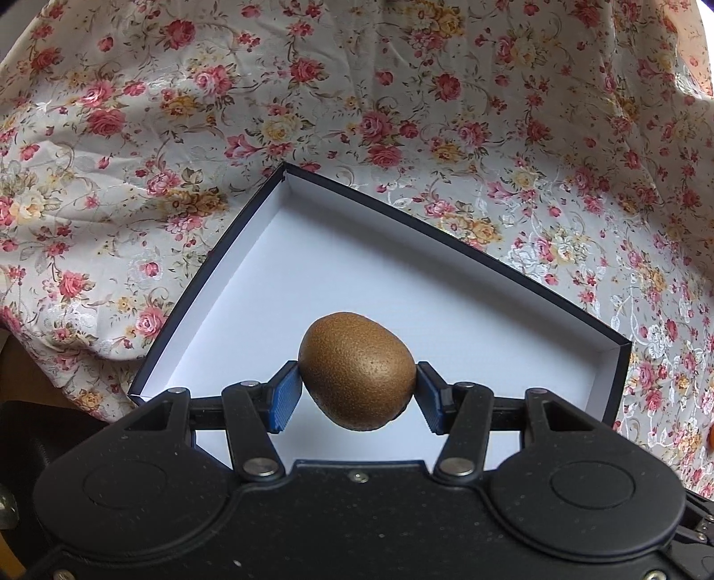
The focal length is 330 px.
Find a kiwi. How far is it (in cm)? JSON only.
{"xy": [358, 371], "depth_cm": 12.0}
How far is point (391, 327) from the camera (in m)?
0.249
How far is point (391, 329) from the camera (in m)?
0.249
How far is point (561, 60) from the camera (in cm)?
22.2
